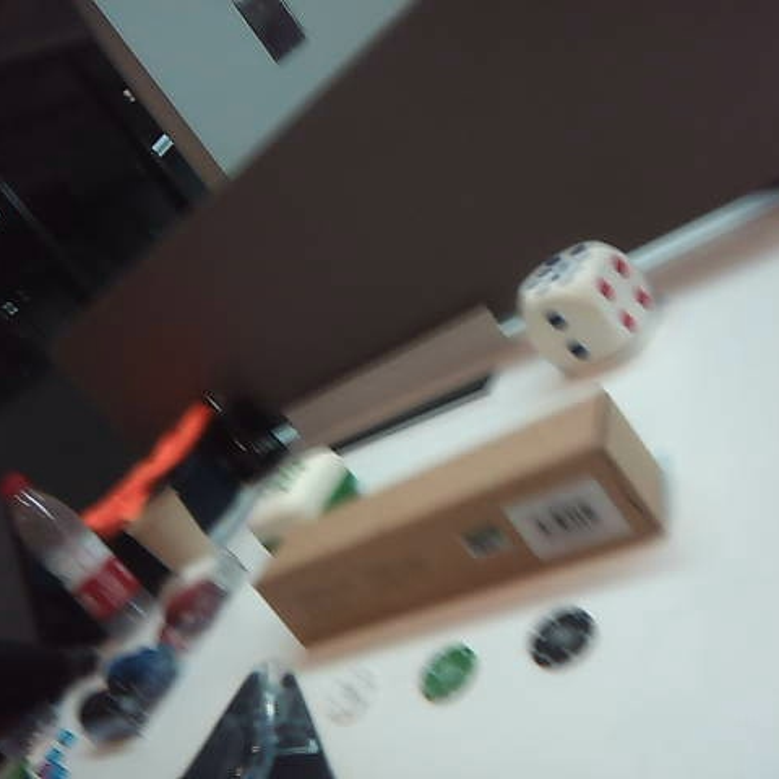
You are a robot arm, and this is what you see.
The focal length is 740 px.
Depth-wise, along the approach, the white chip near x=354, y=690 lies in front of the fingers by 0.249 m.
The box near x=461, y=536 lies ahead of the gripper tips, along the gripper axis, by 0.288 m.
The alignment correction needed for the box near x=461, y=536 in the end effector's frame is 0.080 m right and 0.242 m down.
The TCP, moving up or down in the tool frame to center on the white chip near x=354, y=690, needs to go 0.344 m down.
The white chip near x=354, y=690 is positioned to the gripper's right.
